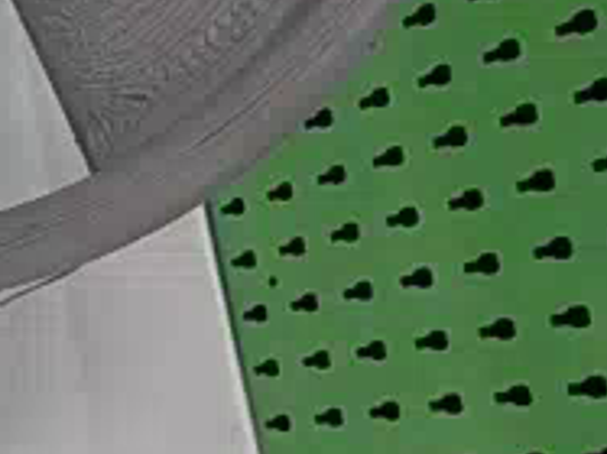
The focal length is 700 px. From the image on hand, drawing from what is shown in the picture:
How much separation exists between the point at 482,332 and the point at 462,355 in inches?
0.89

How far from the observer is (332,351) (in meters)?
0.600

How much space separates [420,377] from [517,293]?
0.098m

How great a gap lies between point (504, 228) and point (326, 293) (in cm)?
15.0

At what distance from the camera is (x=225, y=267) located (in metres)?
0.645

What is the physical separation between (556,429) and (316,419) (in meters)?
0.186

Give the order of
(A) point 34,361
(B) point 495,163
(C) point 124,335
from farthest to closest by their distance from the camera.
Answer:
(B) point 495,163, (C) point 124,335, (A) point 34,361

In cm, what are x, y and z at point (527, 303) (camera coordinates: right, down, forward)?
(15.8, 5.6, 53.8)

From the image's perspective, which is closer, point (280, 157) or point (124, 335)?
point (124, 335)

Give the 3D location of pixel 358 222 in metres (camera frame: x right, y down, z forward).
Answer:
(0.042, -0.003, 0.593)

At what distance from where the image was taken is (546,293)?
1.748 feet

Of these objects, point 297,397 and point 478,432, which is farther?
point 297,397

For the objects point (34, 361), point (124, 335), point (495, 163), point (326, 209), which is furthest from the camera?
point (326, 209)

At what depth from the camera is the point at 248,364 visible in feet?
2.072

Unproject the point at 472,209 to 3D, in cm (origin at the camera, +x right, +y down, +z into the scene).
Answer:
(12.4, -1.2, 56.2)

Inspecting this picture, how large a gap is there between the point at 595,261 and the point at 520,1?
19.2 cm

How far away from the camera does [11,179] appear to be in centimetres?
44.1

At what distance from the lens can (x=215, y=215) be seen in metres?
0.652

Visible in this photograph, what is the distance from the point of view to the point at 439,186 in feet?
1.858

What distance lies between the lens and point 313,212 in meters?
0.611

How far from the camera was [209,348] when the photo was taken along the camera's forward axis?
596 mm

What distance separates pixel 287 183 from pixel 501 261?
0.188 meters

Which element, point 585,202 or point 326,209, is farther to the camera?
point 326,209
